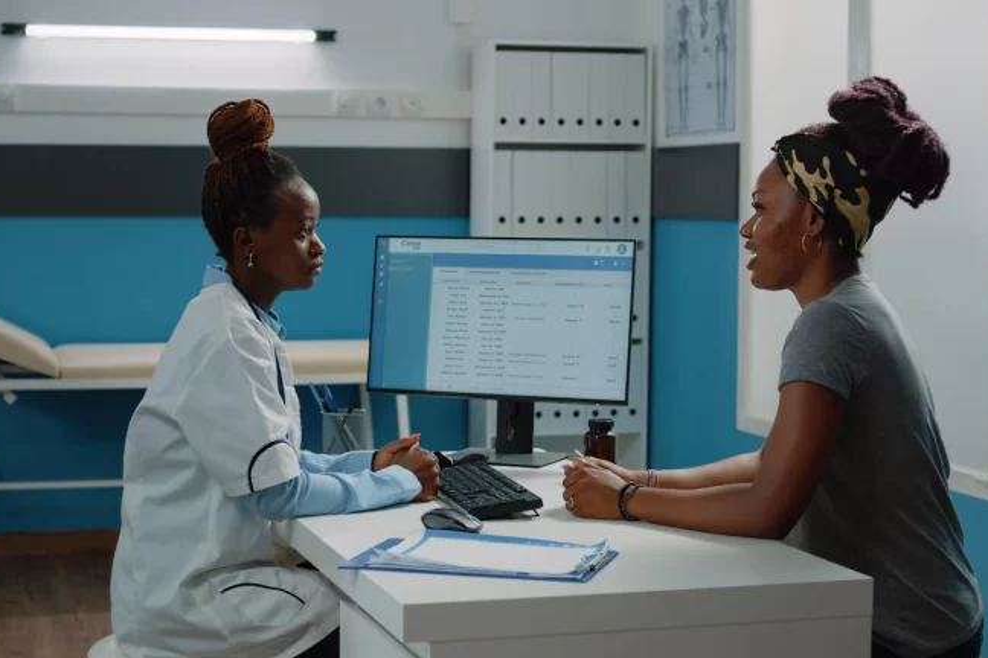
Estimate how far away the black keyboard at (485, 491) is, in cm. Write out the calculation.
Edges: (442, 467), (542, 506)
Actual span ≈ 15.7 cm
Apparent span = sqrt((542 - 442)^2 + (506 - 467)^2) = 107 px
Focal length ≈ 1450 px
Depth = focal length * actual span / apparent span = 1450 * 15.7 / 107 = 212.8 cm
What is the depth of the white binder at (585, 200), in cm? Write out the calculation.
Edges: (585, 152), (585, 237)
Actual span ≈ 27.0 cm
Apparent span = 237 - 152 = 85 px
Depth = focal length * actual span / apparent span = 1450 * 27.0 / 85 = 460.6 cm
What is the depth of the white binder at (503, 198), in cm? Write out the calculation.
Edges: (502, 150), (502, 236)
Actual span ≈ 27.4 cm
Apparent span = 236 - 150 = 86 px
Depth = focal length * actual span / apparent span = 1450 * 27.4 / 86 = 462.0 cm
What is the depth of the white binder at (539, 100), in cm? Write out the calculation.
Edges: (542, 52), (539, 138)
Actual span ≈ 27.4 cm
Apparent span = sqrt((542 - 539)^2 + (138 - 52)^2) = 86 px
Depth = focal length * actual span / apparent span = 1450 * 27.4 / 86 = 462.0 cm
